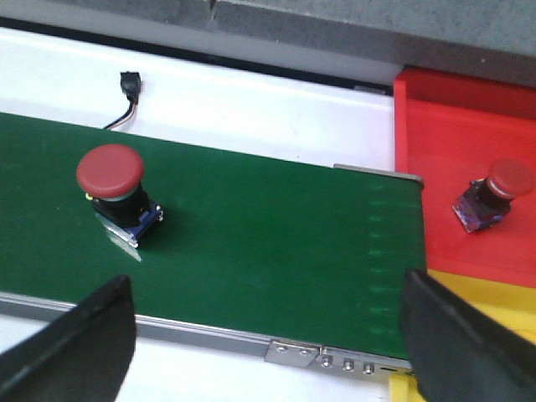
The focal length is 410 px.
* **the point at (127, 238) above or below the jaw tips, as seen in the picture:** above
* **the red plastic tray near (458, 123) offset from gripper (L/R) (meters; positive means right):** +0.221
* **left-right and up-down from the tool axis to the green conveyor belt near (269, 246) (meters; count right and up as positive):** -0.001, -0.078
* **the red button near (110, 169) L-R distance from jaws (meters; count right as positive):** -0.096
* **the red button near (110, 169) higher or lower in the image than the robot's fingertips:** higher
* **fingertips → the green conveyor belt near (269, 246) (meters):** 0.197
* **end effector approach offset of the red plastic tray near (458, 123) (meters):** 0.388
